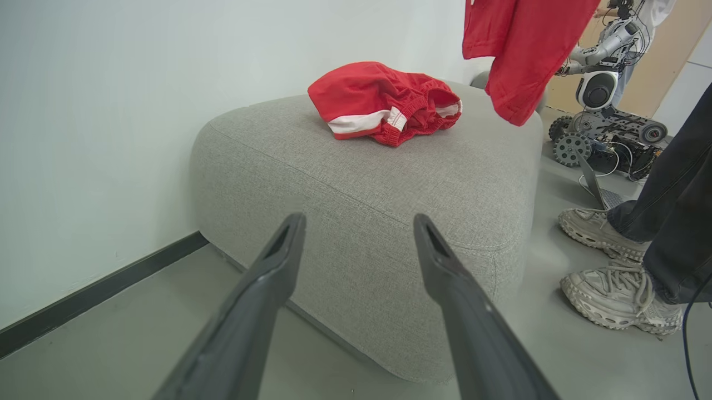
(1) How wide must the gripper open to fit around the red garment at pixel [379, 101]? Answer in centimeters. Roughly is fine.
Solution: That'd be about 12 cm.
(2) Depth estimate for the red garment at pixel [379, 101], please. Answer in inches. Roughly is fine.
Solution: Close to 15 in.
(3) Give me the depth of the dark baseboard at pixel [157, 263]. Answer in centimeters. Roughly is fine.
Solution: 56 cm from the camera.
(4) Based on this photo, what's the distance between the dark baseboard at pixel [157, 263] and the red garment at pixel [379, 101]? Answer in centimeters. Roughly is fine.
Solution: Around 55 cm.
